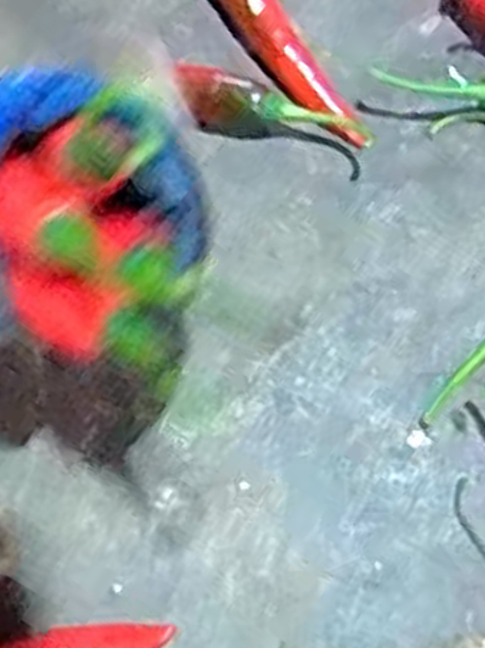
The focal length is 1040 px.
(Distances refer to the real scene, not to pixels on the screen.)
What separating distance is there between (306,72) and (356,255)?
0.076m

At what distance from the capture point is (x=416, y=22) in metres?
0.426

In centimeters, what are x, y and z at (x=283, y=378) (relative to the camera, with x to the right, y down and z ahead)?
(1.5, 2.0, 38.8)

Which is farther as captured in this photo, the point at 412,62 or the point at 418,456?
the point at 412,62

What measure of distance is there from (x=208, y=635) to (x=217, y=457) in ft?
0.205

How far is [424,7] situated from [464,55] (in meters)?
0.027

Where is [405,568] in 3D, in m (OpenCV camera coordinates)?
(0.058, 0.087, 0.369)

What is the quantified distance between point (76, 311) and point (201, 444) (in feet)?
0.422

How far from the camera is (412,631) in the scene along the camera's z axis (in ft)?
1.189

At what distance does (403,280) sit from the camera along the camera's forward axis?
397 millimetres

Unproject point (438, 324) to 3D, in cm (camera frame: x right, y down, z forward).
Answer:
(7.4, 0.0, 39.0)

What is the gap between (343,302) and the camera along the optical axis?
0.396m

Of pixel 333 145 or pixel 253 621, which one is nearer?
pixel 253 621

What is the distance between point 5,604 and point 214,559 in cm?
7.5

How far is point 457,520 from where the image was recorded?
37.2 centimetres

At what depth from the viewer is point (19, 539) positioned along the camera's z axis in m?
0.379

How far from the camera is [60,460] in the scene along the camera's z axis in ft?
1.263

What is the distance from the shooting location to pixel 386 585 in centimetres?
36.7

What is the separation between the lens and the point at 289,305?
1.296ft

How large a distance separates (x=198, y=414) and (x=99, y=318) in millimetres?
127

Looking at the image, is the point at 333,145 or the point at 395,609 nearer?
the point at 395,609
